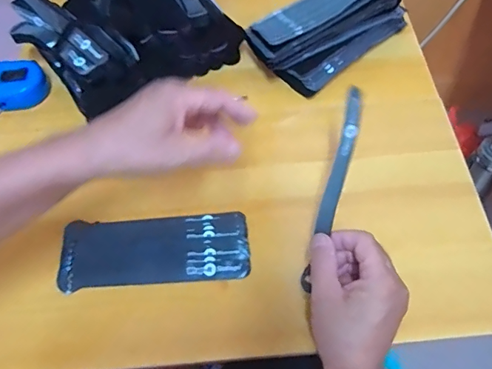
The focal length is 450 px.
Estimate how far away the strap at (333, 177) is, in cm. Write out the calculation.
Endpoints: (359, 89), (306, 292)
Physical size ≈ 20.1 cm
Apparent size = √((359 - 306)² + (292 - 89)²) = 210 px
Depth = focal length · physical size / apparent size = 450 · 20.1 / 210 = 43.1 cm
